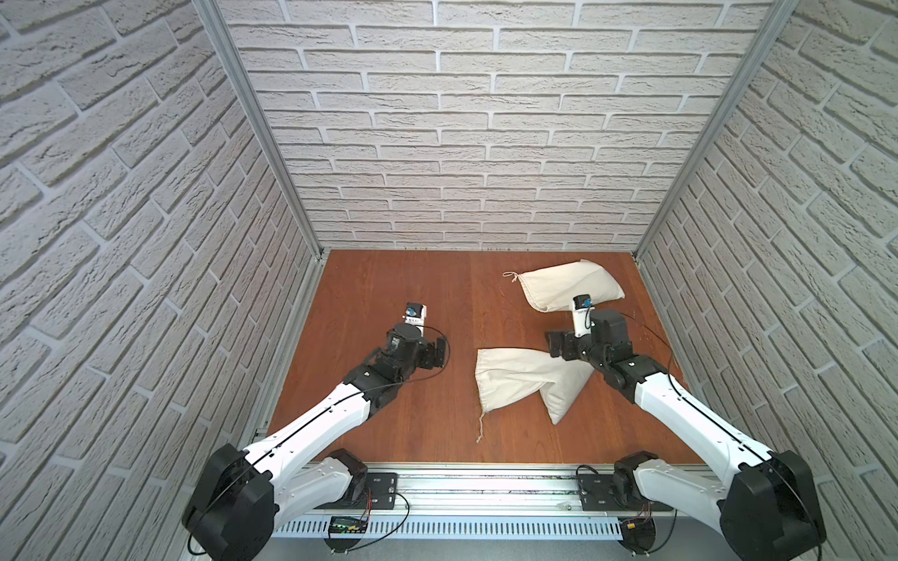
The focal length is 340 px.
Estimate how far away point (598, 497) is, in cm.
74.7
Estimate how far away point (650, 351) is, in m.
0.995
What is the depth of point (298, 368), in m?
0.946
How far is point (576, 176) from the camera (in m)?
1.035
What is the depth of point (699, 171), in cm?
97.2
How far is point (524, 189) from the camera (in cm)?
107.1
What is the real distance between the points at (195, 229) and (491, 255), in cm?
84.7
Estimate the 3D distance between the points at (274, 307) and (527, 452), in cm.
80.8
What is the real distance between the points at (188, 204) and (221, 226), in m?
0.100
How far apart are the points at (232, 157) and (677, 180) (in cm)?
121.6
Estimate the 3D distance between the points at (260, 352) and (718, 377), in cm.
123.0
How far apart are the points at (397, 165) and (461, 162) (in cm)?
19.1
